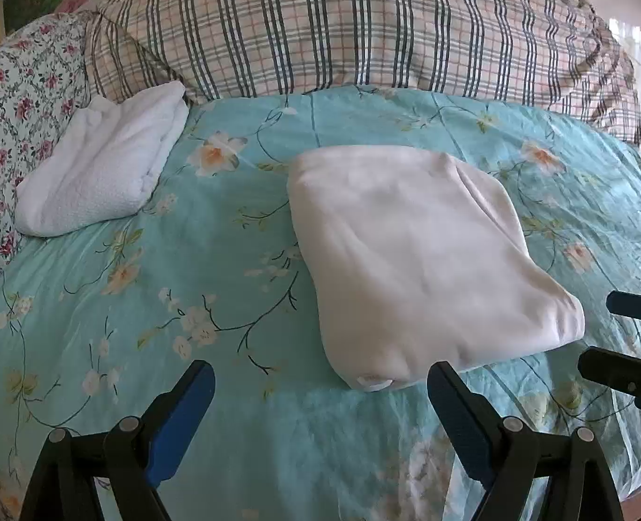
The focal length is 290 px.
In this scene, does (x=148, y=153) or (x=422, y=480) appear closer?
(x=422, y=480)

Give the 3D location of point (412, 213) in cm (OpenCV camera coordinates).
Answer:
(8.8, -4.5, 26.4)

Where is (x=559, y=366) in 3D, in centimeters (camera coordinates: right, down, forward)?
(22.9, 9.5, 19.1)

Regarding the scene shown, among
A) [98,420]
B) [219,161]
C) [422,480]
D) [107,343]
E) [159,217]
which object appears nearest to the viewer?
[422,480]

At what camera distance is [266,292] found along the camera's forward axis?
10.73 inches

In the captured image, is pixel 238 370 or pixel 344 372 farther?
pixel 238 370

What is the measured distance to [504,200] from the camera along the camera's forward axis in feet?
1.002

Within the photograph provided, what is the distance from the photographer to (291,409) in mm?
196

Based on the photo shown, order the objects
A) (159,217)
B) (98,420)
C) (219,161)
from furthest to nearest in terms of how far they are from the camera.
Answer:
(219,161) > (159,217) > (98,420)

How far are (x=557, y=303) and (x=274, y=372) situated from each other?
25.9cm

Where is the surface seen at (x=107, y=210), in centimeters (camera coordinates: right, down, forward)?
(-32.5, -8.3, 35.3)

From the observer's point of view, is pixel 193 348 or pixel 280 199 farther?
pixel 280 199

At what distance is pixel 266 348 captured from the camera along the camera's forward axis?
23.3 cm

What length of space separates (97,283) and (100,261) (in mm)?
41

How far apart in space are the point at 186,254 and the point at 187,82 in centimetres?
42.3

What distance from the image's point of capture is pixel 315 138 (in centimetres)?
44.2

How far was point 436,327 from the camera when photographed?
0.168 m

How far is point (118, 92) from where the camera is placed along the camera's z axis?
479 millimetres

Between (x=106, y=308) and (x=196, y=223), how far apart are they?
155mm

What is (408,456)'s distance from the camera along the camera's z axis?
163mm

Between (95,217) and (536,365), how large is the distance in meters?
0.600

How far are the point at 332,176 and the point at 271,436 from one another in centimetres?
24.7

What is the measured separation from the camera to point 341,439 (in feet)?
0.583
